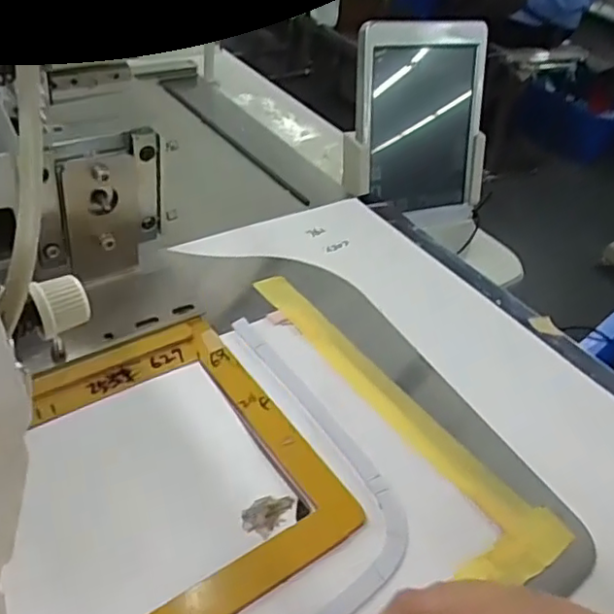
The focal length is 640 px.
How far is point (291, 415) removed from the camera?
374 mm

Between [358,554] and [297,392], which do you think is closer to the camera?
[358,554]

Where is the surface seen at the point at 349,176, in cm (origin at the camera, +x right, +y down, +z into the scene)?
(4.3, -13.2, 64.1)

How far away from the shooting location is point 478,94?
656mm

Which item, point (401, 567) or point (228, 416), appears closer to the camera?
point (401, 567)

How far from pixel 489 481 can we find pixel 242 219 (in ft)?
1.00

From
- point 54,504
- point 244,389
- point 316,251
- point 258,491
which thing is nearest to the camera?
point 54,504

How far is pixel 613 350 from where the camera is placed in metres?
0.58

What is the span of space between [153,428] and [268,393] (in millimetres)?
73

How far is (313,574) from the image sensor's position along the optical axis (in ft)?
0.99

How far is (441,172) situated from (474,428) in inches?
14.46

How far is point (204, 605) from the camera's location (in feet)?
0.94

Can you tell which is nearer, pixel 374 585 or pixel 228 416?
pixel 374 585

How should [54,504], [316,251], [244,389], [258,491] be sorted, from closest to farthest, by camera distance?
[54,504] < [258,491] < [244,389] < [316,251]

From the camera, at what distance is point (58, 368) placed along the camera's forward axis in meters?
0.36

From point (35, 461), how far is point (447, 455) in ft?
0.73

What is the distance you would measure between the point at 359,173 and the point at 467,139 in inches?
5.24

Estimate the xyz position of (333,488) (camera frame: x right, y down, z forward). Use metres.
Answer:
(0.014, 0.096, 0.338)

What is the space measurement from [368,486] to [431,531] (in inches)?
1.58

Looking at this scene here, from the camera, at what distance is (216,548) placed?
0.31m

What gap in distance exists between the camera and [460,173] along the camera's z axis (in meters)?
0.69

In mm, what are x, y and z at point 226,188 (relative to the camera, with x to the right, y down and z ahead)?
(-72, -106, 570)

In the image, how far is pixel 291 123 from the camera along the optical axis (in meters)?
0.94
